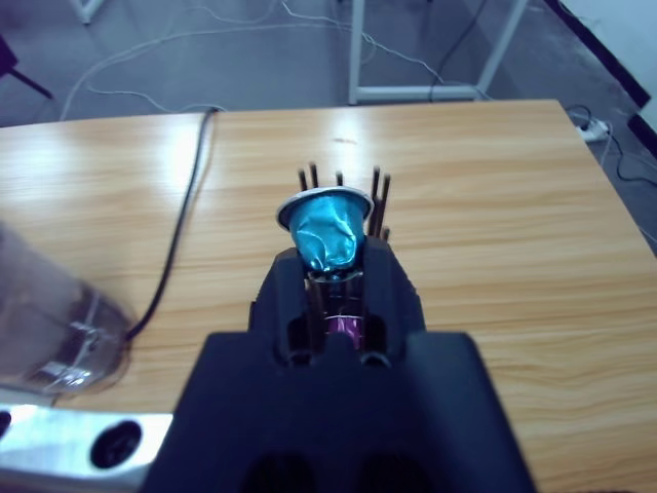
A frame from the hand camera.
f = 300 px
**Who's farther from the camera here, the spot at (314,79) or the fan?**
I don't see a fan.

**Find the teal capsule and give the pixel.**
(325,231)

